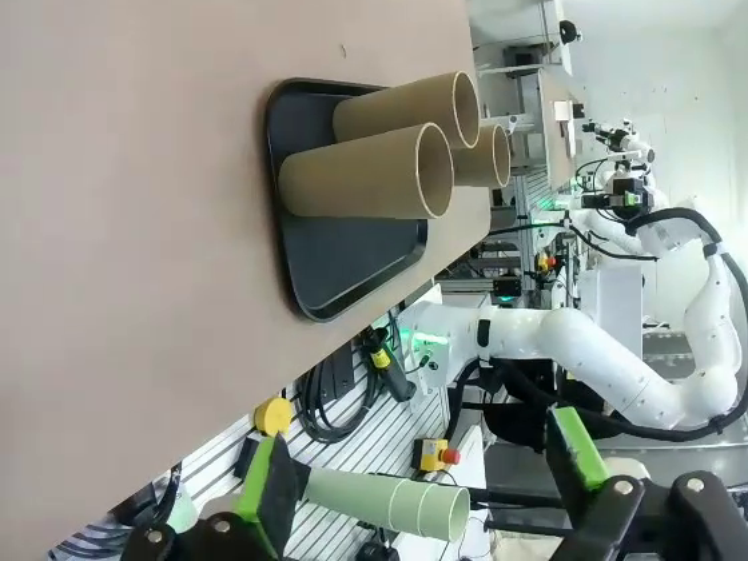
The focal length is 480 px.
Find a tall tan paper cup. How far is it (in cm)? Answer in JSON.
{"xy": [444, 99], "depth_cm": 48.1}
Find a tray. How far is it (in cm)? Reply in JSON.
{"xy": [337, 259], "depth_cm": 55.5}
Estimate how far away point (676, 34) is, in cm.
450.1
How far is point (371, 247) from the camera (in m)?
0.626
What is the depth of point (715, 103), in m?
4.537
